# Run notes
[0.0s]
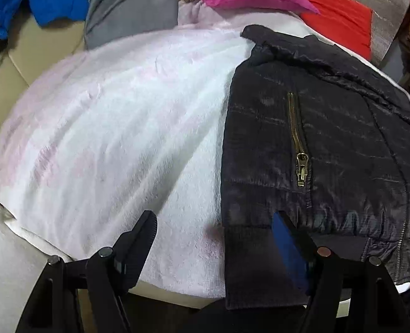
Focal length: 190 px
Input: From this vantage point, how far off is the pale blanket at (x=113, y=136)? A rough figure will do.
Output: 8 inches
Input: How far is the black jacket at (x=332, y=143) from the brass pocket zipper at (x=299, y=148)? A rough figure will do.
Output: 2 inches
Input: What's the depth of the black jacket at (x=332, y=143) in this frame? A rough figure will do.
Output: 7 inches
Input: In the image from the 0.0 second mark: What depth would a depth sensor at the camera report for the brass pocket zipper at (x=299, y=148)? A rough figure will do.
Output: 7 inches
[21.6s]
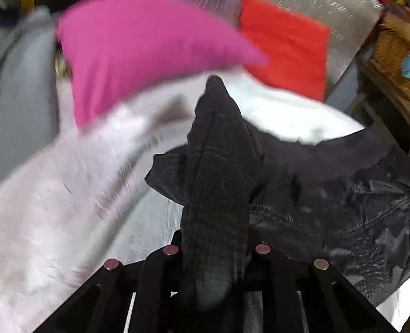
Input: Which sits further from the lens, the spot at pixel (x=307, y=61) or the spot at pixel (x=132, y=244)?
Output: the spot at pixel (x=307, y=61)
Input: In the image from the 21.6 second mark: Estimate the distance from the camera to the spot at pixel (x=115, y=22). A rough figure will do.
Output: 8 inches
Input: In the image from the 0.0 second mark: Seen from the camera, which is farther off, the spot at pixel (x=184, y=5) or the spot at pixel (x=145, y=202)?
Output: the spot at pixel (x=184, y=5)
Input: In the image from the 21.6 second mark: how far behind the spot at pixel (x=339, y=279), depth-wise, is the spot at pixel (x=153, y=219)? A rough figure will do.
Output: 7 inches
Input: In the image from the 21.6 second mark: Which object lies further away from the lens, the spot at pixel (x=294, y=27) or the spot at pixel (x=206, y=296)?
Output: the spot at pixel (x=294, y=27)
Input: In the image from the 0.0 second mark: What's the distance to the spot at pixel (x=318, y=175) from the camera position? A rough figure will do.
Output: 6 inches
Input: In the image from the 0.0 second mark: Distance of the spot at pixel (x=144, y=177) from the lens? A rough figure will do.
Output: 7 inches
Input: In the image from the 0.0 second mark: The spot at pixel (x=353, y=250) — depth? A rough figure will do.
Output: 5 inches
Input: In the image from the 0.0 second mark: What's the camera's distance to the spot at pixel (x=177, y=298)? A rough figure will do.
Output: 5 inches
